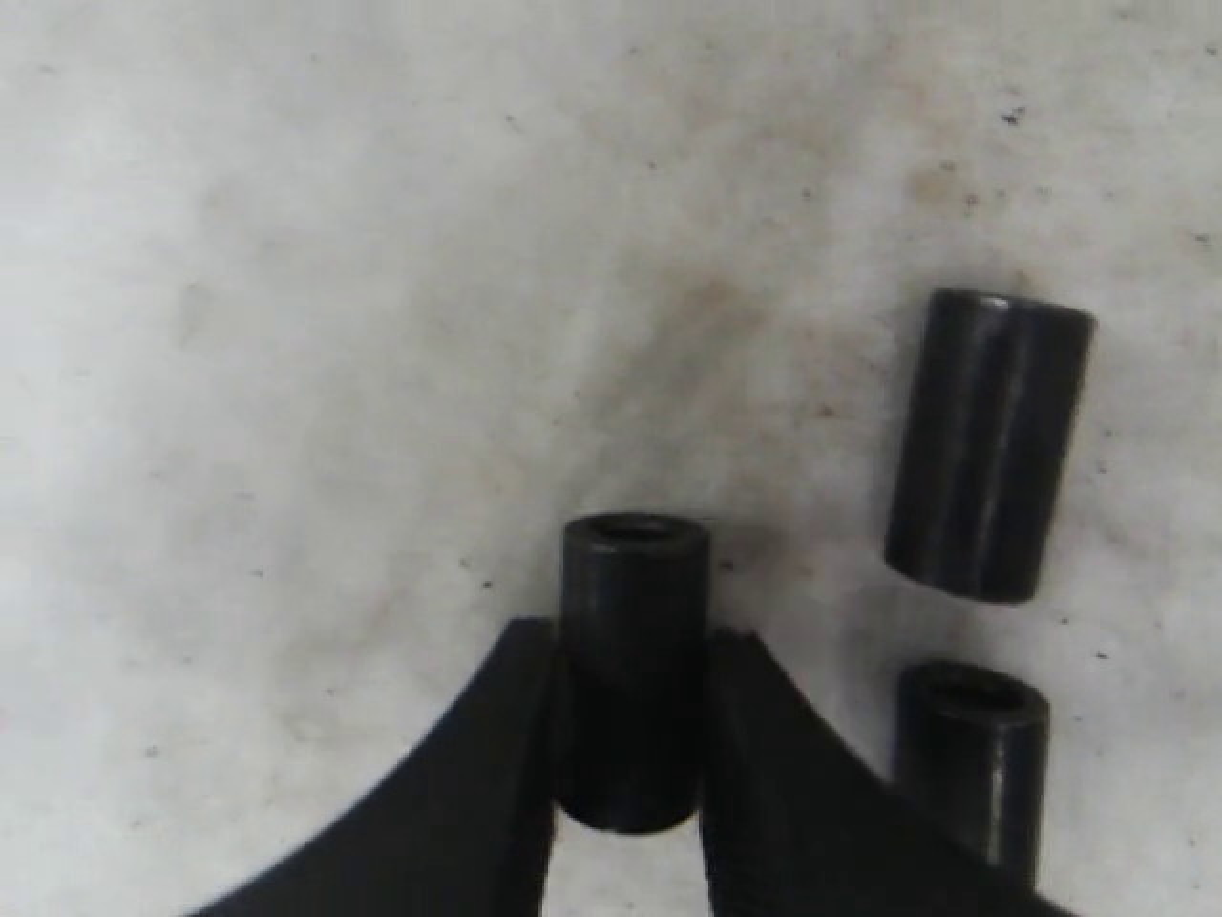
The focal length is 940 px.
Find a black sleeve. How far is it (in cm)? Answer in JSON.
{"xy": [634, 612], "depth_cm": 10.3}
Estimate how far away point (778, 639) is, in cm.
12.8
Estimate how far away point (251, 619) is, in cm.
13.1
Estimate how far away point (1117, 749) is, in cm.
12.8
